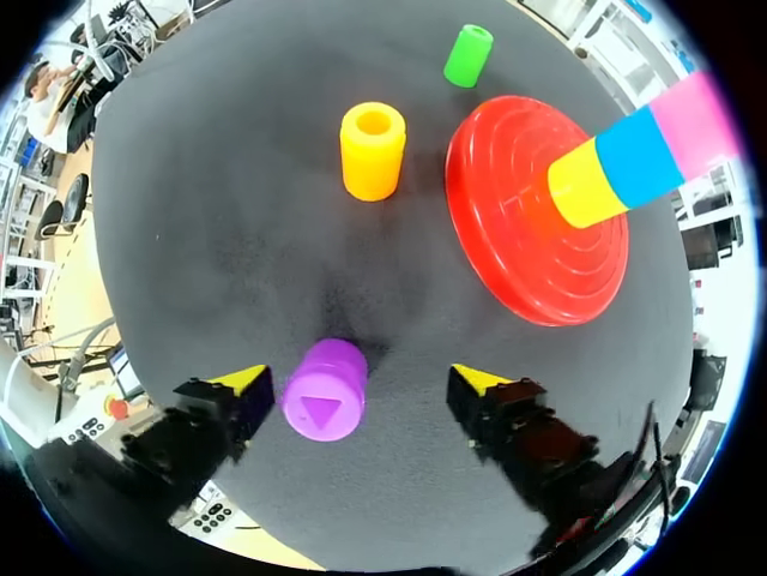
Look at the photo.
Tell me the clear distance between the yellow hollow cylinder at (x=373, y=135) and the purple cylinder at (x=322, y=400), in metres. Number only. 0.074
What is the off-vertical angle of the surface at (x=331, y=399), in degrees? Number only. 86
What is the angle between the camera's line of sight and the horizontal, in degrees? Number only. 86
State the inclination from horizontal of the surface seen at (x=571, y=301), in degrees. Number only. 1
